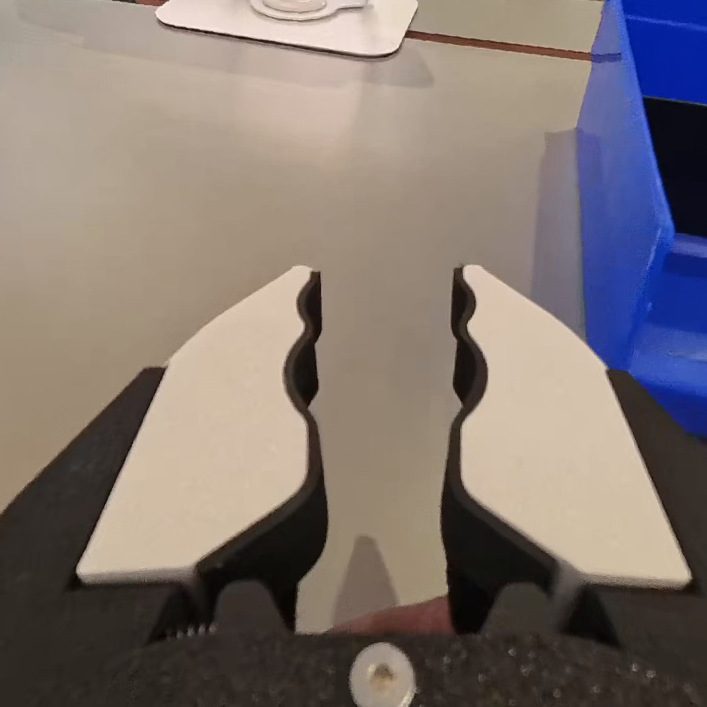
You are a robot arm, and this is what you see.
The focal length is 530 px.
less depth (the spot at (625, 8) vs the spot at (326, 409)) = spot at (326, 409)
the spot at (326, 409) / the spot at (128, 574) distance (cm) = 16.4
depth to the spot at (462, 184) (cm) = 33.4
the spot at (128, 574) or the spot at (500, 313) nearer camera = spot at (128, 574)
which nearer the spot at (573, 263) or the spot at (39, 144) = spot at (573, 263)
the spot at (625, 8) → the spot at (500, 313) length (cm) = 34.9
